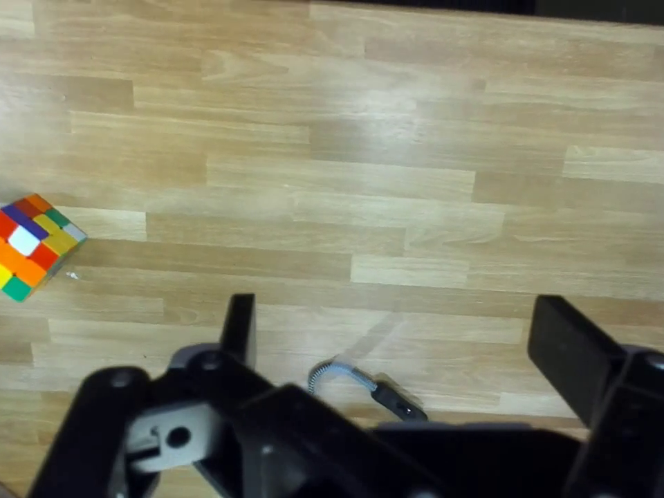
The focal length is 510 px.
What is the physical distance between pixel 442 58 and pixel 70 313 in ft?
1.286

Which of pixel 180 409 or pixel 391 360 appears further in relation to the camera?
pixel 391 360

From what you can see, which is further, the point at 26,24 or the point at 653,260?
the point at 653,260

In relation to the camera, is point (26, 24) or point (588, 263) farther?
point (588, 263)

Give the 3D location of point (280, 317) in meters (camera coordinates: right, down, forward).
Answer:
(-0.048, 0.064, 0.471)

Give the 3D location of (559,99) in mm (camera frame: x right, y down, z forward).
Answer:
(184, -121, 426)

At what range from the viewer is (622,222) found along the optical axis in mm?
464

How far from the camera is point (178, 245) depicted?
44.2 centimetres

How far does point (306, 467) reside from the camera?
81 millimetres

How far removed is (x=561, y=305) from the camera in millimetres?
151

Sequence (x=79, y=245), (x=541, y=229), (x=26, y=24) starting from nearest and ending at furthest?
(x=26, y=24), (x=79, y=245), (x=541, y=229)

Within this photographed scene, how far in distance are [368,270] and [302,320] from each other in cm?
7.8

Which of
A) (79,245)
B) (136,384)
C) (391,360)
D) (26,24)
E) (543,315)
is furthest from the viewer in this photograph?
(391,360)

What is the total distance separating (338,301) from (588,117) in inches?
10.24

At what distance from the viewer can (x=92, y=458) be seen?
82 mm

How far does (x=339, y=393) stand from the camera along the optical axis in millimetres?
502

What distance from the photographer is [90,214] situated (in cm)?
42.6

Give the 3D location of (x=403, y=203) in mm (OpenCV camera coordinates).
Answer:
(62, -40, 445)

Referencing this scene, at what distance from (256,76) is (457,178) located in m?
0.188

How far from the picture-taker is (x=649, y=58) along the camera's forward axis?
1.381 feet

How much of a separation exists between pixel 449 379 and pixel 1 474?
46.7 cm

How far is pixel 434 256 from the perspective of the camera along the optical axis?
1.516 ft

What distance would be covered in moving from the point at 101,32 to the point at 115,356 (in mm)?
286
